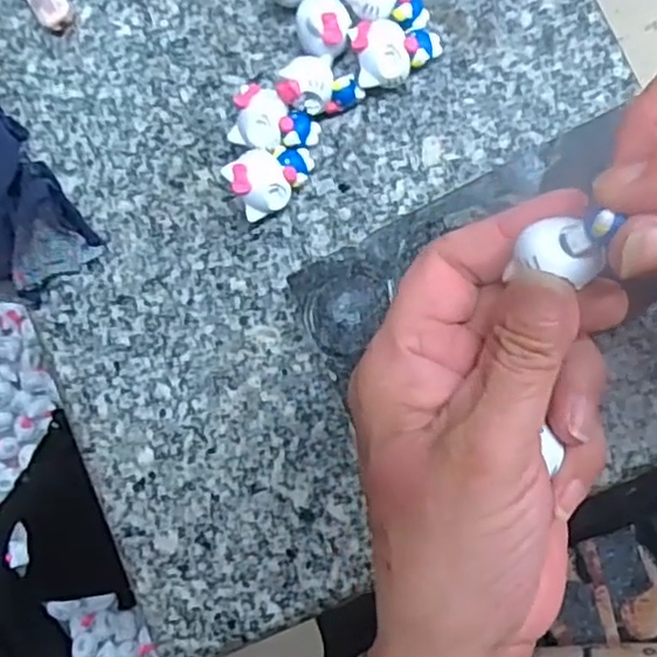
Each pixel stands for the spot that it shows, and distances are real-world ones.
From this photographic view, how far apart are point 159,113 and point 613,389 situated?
9.06 inches

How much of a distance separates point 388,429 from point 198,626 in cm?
16.7

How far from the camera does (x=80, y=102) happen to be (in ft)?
1.142

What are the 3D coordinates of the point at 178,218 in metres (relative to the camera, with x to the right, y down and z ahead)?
(-0.064, -0.049, 0.331)

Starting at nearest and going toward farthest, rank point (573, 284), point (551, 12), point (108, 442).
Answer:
point (573, 284), point (551, 12), point (108, 442)

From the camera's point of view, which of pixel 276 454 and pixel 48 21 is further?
pixel 48 21

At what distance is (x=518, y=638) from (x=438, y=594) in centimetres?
3.4

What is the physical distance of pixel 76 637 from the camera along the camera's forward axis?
69.9 cm

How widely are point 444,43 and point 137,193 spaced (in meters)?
0.150

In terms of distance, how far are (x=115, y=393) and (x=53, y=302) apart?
0.168ft

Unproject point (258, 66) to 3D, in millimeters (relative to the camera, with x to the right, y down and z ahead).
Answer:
(-29, -115, 326)

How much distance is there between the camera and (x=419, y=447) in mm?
193

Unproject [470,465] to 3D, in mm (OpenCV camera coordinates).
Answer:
(37, 35, 184)

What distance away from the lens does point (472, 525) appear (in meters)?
0.184

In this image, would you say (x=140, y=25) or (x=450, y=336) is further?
(x=140, y=25)

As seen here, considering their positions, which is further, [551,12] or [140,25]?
[140,25]

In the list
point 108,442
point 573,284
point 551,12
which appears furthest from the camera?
point 108,442

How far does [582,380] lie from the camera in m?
0.210

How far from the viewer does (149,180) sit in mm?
337

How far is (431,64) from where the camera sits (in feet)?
0.995

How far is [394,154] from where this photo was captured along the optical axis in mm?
307

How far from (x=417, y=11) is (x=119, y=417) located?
21.4 centimetres

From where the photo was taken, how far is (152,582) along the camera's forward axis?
12.61 inches
